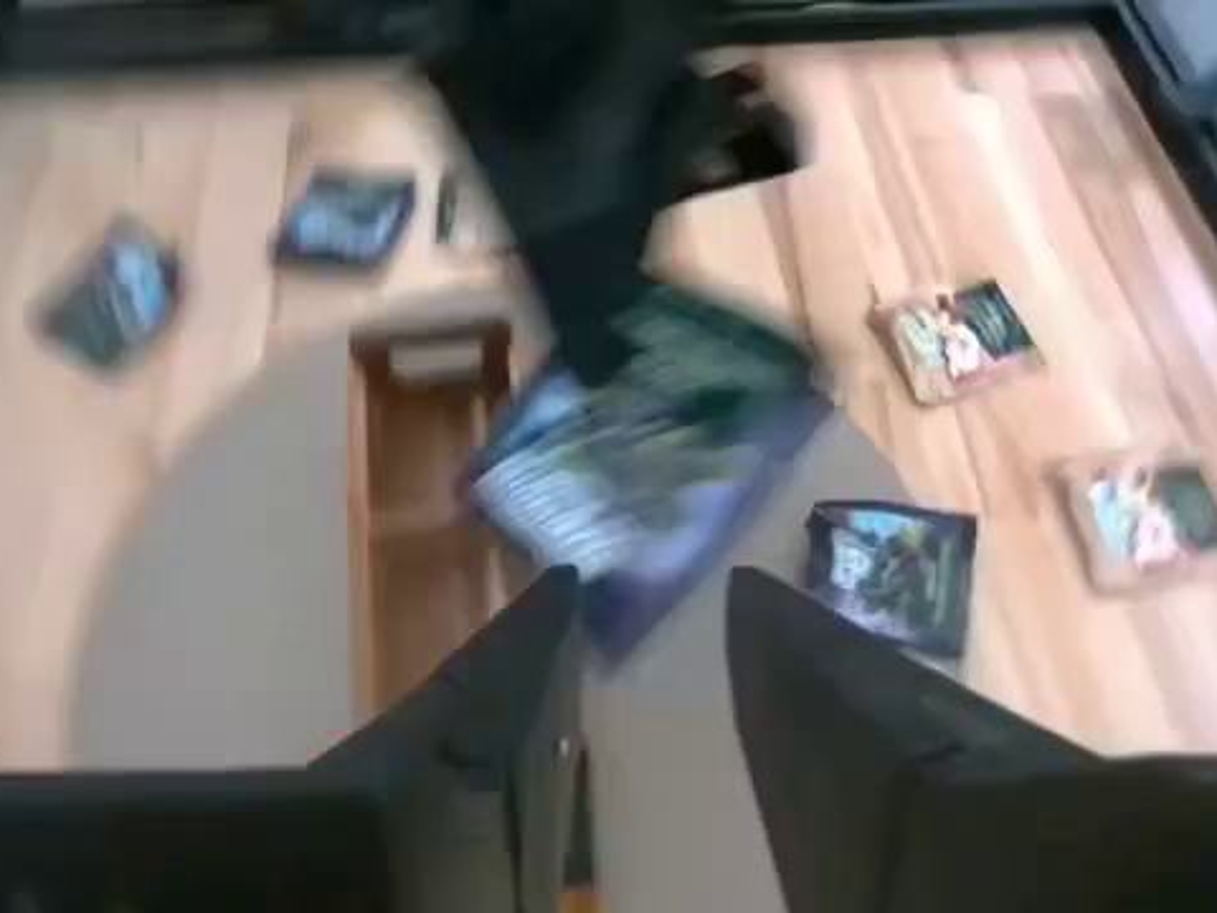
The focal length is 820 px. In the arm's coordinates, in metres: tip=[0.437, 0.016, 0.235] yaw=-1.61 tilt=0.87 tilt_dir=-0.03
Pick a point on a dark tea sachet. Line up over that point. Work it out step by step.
Dark tea sachet: pixel (627, 470)
Spot straight below the gripper: (620, 808)
Gap right in the picture ~ -0.003 m
Gap up in the picture ~ 0.043 m
Picture right, in the arm's axes = (cos(yaw), sin(yaw)) = (cos(-1.61), sin(-1.61)) = (-0.039, -0.999)
Picture up, in the arm's axes = (-sin(yaw), cos(yaw)) = (0.999, -0.039)
Move = gap right * picture right + gap up * picture up = -0.003 * (-0.039, -0.999) + 0.043 * (0.999, -0.039) = (0.043, 0.001) m
Target = tip + move = (0.437, 0.016) + (0.043, 0.001) = (0.480, 0.017) m
Length of the move = sqrt(0.043**2 + 0.001**2) = 0.043 m
Lined up to begin with (within 0.02 m)? 0.043 >= 0.02, so no
